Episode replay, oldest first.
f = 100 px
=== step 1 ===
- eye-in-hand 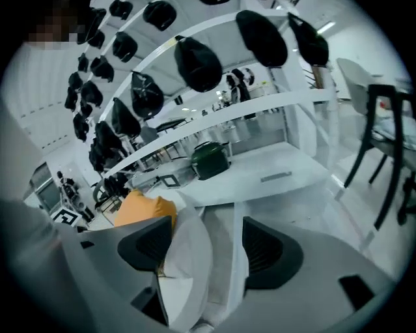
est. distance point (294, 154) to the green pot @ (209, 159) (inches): 26.0
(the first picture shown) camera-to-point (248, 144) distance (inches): 38.4
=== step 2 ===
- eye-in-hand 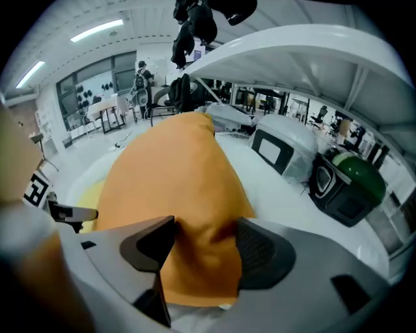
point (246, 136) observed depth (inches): 29.2
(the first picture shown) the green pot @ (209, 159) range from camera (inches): 30.1
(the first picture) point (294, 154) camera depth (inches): 24.0
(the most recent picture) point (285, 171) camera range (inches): 13.3
